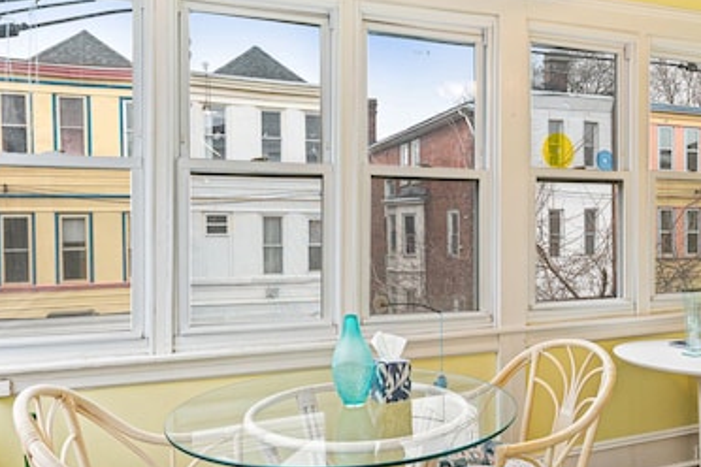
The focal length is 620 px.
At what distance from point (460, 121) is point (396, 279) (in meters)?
0.85

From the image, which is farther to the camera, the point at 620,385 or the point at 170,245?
the point at 620,385

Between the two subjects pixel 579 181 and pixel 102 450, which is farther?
pixel 579 181

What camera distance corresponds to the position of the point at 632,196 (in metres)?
3.28

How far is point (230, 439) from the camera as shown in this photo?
1.83 meters

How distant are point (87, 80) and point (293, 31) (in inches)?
34.4

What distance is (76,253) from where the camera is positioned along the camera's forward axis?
2.56m

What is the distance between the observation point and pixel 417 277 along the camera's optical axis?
297cm

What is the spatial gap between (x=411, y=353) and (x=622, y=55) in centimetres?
198

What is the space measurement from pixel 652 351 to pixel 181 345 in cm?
217

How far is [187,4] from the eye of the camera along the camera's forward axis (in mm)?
2674

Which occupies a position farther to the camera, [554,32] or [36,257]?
[554,32]

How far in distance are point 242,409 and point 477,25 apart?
2070mm

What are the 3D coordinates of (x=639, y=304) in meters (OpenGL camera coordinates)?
(1.58, -0.39, -3.29)

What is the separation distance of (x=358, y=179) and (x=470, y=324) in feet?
2.92

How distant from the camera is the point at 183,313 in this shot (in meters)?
2.63

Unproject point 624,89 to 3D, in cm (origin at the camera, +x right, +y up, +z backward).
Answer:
(150, 79, -330)

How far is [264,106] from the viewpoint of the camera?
2791mm

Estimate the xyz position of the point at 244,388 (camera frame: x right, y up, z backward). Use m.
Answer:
(-0.39, -0.58, -2.34)

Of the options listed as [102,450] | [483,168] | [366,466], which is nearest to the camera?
[366,466]

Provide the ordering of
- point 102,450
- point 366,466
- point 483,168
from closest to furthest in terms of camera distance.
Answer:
point 366,466 < point 102,450 < point 483,168

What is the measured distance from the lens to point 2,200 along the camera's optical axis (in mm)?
2481

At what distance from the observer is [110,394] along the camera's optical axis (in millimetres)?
2495
